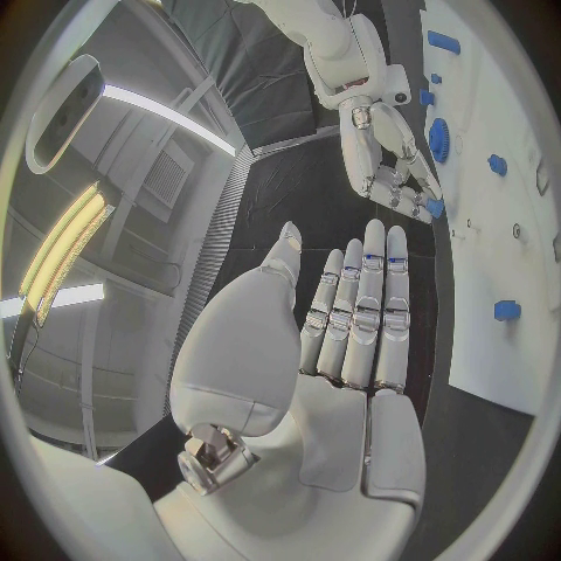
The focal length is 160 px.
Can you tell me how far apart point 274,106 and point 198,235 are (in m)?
1.255

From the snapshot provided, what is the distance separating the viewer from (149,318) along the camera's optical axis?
4.435 feet

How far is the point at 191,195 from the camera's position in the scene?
178.0 cm

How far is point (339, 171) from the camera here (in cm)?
84.3

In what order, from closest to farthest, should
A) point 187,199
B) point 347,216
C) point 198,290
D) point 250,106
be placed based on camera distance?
1. point 347,216
2. point 250,106
3. point 198,290
4. point 187,199

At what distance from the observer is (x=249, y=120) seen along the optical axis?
103.8 centimetres

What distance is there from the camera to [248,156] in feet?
4.940

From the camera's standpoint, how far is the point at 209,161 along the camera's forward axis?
191.3cm

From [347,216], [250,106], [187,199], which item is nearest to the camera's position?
[347,216]

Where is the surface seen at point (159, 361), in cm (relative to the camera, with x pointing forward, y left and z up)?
(131.3, 132.6, -68.6)

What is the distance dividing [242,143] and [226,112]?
0.758 m

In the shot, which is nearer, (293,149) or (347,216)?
(347,216)

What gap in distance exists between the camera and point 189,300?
4.411 ft

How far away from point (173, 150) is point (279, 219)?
1.793 meters

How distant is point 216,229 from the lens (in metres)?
1.395

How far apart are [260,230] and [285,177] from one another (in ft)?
1.242

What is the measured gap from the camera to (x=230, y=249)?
3.859ft

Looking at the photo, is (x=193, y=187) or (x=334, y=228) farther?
(x=193, y=187)

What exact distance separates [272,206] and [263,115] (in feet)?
2.073

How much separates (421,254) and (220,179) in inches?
79.14

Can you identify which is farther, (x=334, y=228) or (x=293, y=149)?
(x=293, y=149)

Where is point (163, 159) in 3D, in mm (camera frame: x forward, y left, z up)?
(1406, 1482, 1200)

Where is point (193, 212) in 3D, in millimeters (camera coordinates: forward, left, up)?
(1721, 1120, 690)
